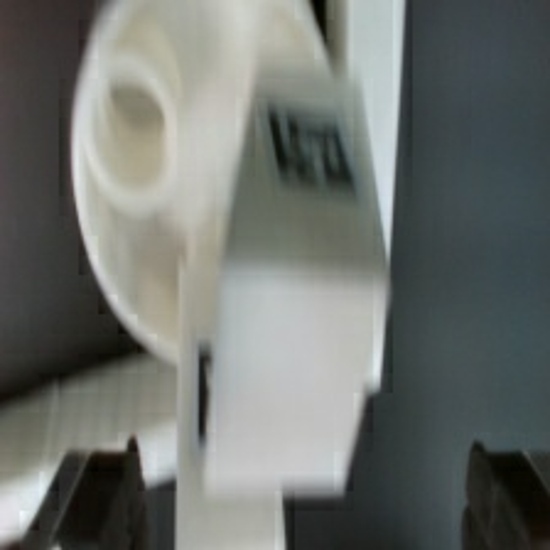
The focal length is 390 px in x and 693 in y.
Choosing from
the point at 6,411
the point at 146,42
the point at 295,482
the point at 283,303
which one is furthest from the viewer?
the point at 6,411

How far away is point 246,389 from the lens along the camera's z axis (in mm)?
82

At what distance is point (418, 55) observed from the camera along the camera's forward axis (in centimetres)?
17.2

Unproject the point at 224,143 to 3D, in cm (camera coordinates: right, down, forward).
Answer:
(-2.2, -3.0, 16.0)

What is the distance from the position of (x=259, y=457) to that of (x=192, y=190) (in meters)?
0.094

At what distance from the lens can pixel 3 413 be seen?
20.2cm

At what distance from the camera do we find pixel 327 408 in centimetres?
8.8

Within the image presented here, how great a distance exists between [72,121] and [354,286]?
0.131m

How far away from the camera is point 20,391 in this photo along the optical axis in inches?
7.99

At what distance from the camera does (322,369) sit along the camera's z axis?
83 millimetres

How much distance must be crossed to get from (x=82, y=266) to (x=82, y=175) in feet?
0.174

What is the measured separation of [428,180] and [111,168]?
5.85 inches

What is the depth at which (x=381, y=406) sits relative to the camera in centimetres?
26.3

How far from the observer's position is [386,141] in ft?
0.487

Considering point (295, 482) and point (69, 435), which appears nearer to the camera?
point (295, 482)

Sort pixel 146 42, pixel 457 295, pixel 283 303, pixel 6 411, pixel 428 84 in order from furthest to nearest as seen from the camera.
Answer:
pixel 457 295 > pixel 6 411 > pixel 428 84 > pixel 146 42 > pixel 283 303

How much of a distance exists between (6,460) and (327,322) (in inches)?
7.40

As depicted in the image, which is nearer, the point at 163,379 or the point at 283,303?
the point at 283,303

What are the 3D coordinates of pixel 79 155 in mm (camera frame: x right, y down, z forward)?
(-69, -22, 135)

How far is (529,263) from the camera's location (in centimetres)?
23.6

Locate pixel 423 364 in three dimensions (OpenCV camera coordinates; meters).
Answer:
(0.095, 0.035, 0.254)

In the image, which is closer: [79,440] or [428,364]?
[79,440]

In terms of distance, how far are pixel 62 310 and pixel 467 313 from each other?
22.9 cm
